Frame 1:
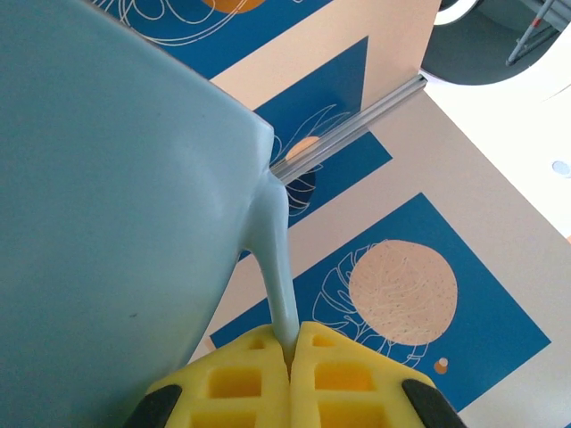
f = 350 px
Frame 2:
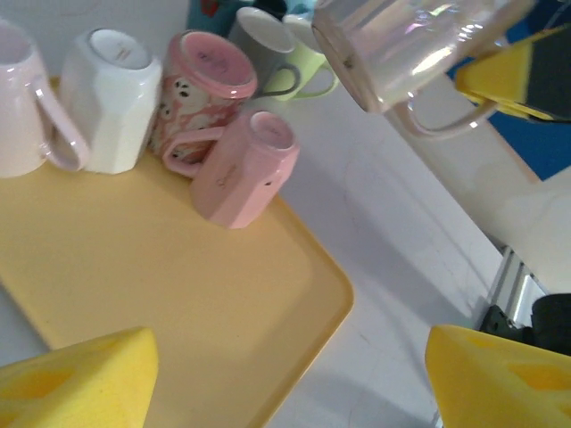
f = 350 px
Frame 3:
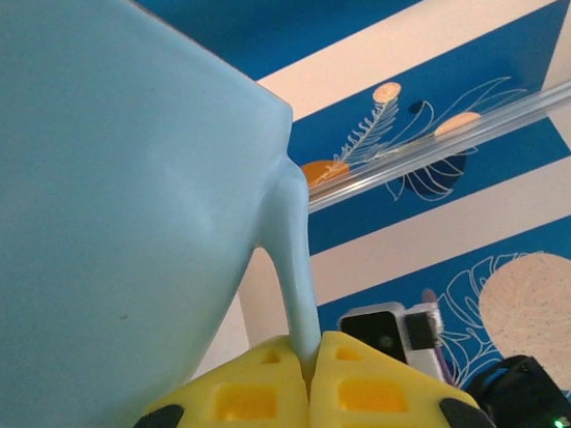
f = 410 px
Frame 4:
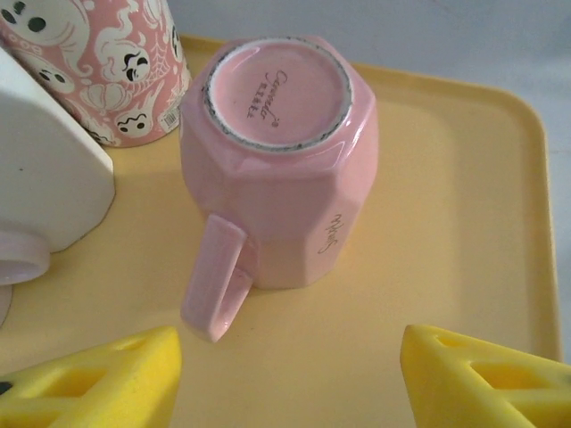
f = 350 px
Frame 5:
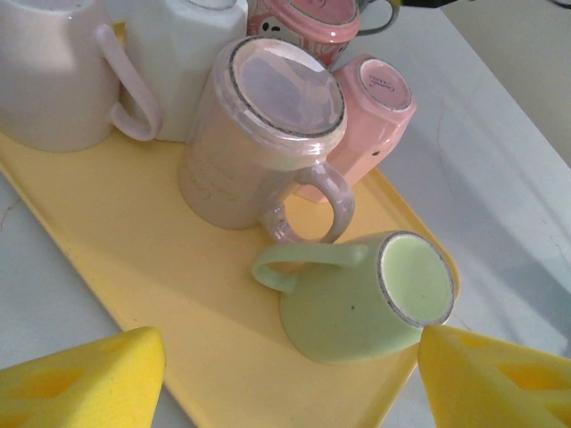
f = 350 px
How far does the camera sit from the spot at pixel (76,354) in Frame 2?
75 millimeters

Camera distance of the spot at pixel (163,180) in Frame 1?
75 millimeters

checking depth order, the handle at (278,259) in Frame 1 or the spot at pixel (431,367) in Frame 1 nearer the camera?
The handle at (278,259) in Frame 1

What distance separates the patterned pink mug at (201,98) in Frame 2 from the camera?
312 millimeters

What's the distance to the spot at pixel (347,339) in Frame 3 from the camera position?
87 millimeters

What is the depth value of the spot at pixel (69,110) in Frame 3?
69 millimeters

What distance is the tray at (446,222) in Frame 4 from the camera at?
212 millimeters

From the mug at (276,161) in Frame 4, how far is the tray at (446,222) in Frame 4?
150 millimeters

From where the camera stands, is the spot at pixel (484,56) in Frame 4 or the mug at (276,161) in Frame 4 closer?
The mug at (276,161) in Frame 4

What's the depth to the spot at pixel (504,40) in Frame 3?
644 millimeters

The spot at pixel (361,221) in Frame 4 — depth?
212 millimeters

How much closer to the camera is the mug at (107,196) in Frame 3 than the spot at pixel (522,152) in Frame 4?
158 millimeters

